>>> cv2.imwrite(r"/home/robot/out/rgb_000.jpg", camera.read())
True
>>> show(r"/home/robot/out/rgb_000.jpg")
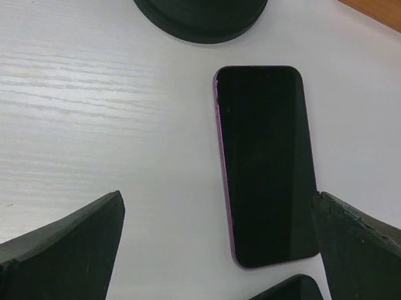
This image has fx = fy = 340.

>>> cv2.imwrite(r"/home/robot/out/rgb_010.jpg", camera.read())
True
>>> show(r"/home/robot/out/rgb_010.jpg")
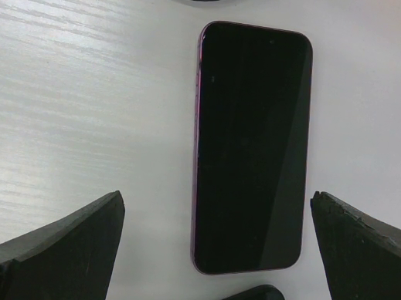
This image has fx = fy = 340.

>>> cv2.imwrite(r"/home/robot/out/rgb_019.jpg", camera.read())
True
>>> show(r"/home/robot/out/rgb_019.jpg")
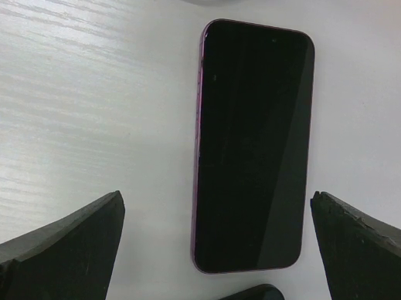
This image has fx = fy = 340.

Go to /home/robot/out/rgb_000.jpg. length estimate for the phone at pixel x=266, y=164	14.6 cm
